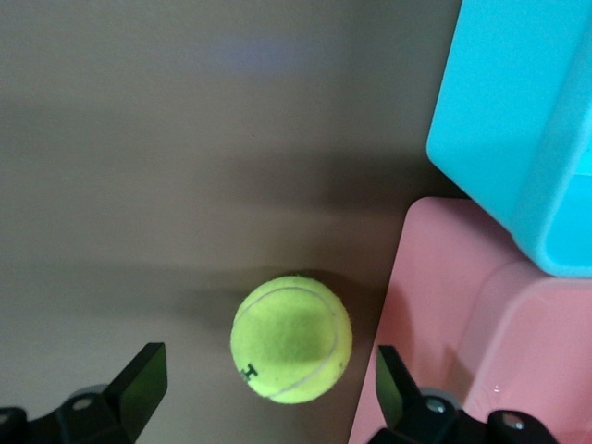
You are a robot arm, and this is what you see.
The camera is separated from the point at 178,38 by 6.4 in.
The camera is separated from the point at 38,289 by 8.1 in.
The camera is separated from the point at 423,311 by 6.9 in.
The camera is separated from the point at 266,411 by 10.4 in.
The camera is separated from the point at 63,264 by 7.9 in.
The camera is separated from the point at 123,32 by 6.3 in.
